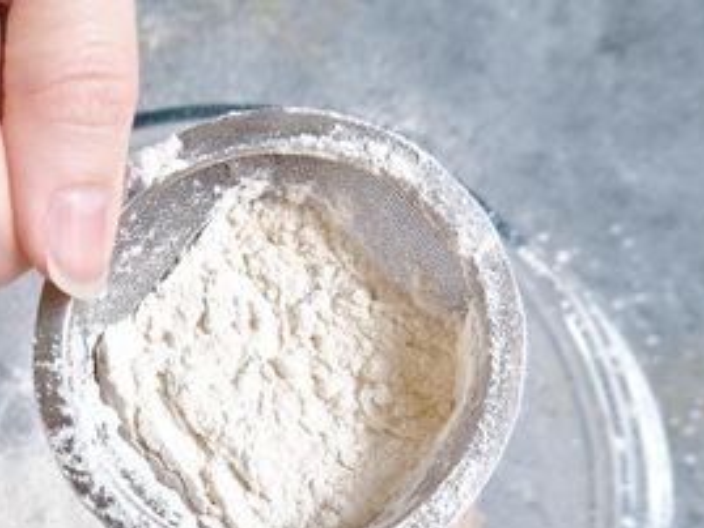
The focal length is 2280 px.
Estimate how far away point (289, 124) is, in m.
0.441
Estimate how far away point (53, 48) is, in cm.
41.2
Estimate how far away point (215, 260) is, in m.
0.448
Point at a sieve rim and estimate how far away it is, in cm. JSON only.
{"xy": [480, 401], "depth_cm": 42.8}
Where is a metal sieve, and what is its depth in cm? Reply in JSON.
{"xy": [391, 233], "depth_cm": 44.7}
